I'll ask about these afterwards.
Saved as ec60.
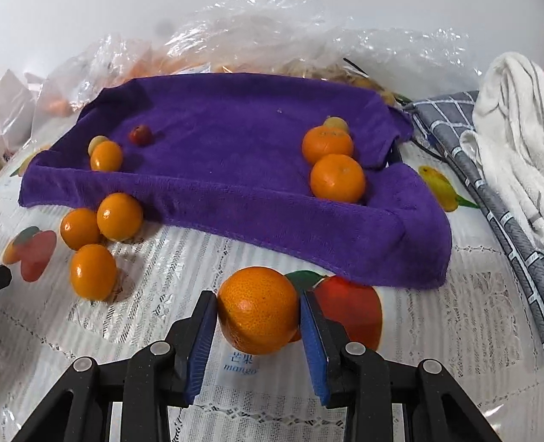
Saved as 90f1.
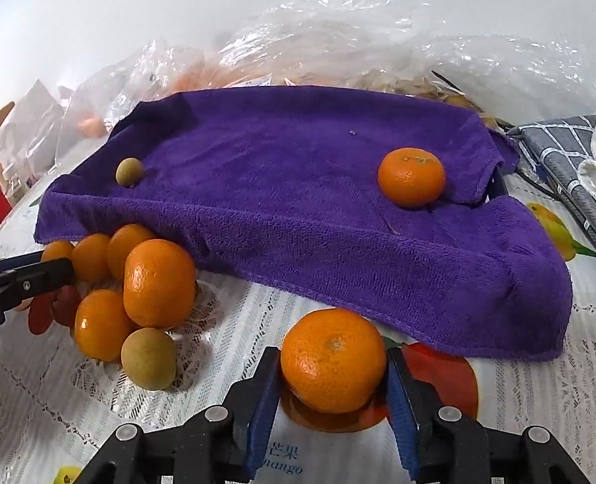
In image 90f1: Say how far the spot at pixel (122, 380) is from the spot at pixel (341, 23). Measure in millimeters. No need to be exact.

The distance is about 381 millimeters.

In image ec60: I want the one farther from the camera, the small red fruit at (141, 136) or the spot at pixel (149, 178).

It would be the small red fruit at (141, 136).

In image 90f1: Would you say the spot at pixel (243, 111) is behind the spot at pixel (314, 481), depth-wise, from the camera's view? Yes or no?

yes

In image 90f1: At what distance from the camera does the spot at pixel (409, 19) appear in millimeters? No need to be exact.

247 millimeters or so.

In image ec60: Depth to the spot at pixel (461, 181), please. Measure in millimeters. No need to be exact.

The camera is 224 millimeters from the spot at pixel (461, 181).

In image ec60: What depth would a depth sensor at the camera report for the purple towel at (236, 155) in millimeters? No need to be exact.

I'd say 225 millimeters.

